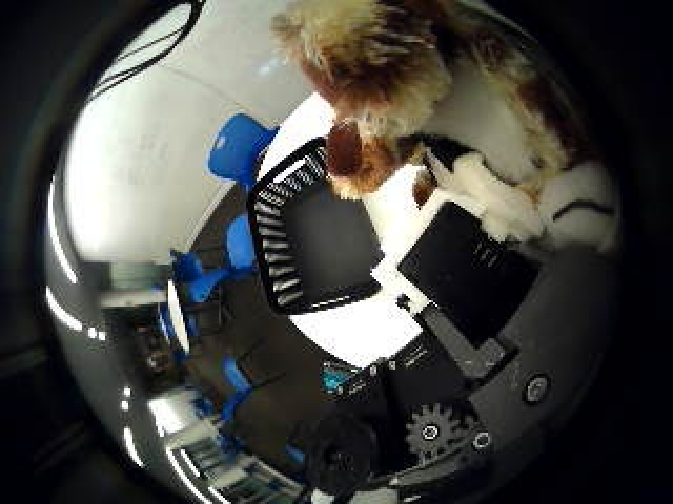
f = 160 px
Give the depth of the spot at (274,353) relative to the camera. A rough figure will do.
1.6m.
how about the spot at (234,145), is it farther than 2m from the camera
No.
How far does the spot at (371,208) lie from the point of view of this shot? A rough figure will do.
0.4m.
Would the spot at (226,215) be more than 1m from the camera in this shot?
Yes.
